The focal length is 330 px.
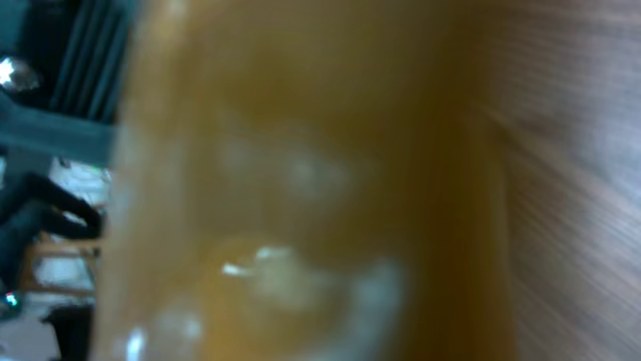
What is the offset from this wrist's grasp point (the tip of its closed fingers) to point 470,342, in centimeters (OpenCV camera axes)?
(10.7, 7.9, 13.0)

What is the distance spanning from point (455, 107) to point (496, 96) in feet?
0.093

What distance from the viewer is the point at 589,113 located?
0.199 metres

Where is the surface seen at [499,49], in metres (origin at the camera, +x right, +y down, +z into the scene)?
(0.131, -0.094, 0.233)

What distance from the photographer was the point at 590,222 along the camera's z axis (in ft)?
0.637

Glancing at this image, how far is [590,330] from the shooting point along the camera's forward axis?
190 millimetres

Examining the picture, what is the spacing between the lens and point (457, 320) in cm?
22.9

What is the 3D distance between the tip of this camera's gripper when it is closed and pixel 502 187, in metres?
0.184

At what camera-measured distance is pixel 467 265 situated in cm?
23.2

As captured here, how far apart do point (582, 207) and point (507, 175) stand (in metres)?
0.045

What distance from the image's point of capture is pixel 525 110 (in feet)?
0.720

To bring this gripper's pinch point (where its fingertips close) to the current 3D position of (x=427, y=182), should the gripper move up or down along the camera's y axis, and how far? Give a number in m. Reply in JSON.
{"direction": "up", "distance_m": 0.033}

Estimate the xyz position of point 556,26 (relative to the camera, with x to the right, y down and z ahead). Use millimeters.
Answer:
(158, -101, 213)

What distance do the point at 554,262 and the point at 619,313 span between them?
0.038 m

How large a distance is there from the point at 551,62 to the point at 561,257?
0.126 metres

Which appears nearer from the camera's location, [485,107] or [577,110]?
[577,110]

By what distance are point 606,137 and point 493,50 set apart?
0.092m

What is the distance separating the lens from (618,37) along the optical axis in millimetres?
194

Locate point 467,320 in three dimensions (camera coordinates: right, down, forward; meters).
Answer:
(0.105, 0.099, 0.227)

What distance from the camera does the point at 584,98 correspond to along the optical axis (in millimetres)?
201

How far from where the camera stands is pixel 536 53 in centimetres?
21.9

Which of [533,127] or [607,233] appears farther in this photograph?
[533,127]

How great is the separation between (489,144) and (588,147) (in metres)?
0.055
